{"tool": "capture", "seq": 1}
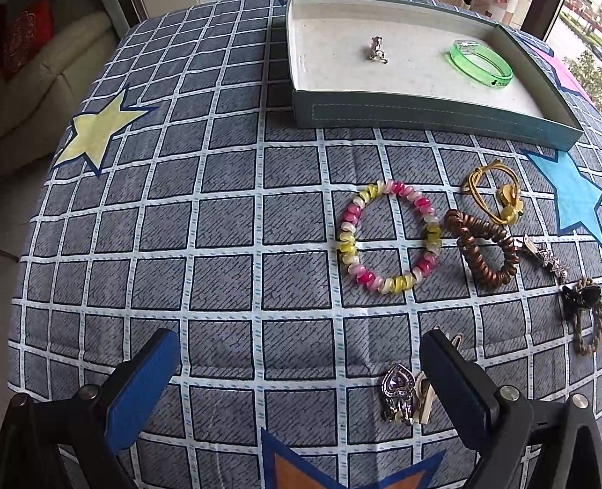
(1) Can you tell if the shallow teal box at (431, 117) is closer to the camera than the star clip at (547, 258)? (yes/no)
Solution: No.
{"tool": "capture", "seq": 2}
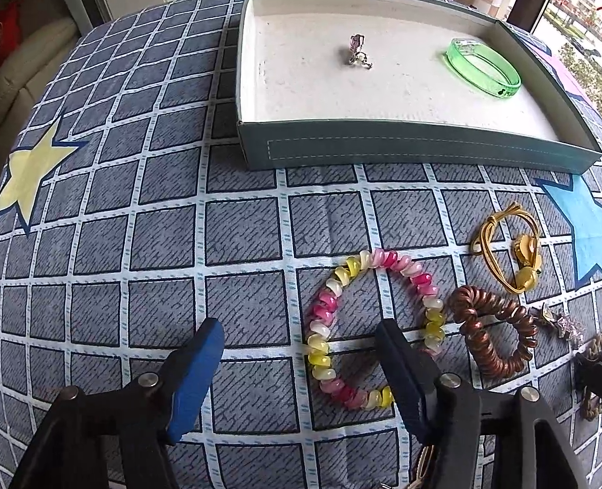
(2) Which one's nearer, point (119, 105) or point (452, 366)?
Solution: Point (452, 366).
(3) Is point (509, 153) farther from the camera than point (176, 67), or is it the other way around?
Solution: Point (176, 67).
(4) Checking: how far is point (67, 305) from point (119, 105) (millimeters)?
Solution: 156 mm.
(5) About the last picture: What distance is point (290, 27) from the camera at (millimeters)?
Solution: 209 mm.
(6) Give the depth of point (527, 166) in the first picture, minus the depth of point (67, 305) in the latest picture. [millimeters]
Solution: 65 mm.
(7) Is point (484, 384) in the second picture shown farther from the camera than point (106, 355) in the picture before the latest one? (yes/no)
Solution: No.
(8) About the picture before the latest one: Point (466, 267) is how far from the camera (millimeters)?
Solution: 159 mm.
